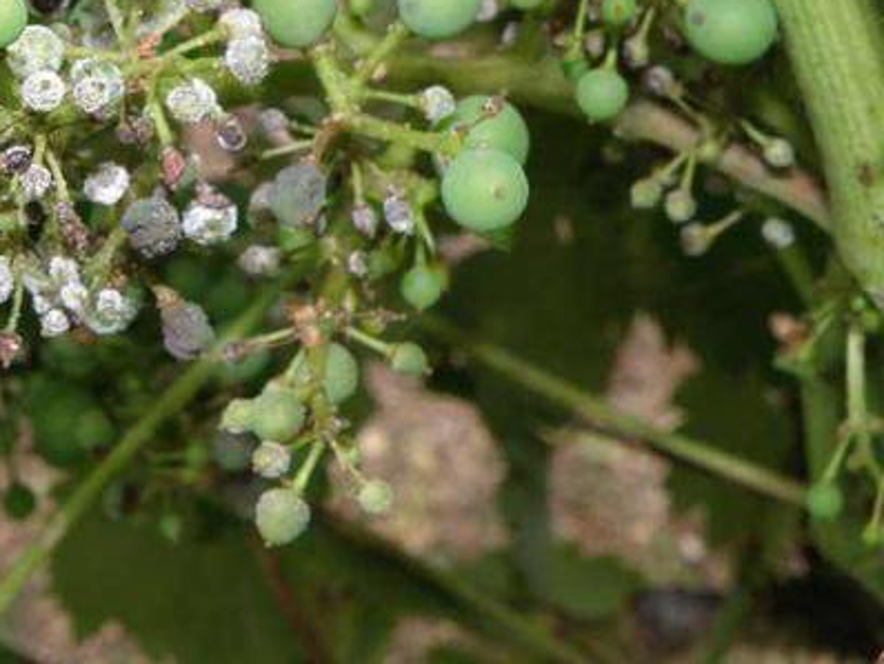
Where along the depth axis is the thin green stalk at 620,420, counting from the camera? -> 12.7 in
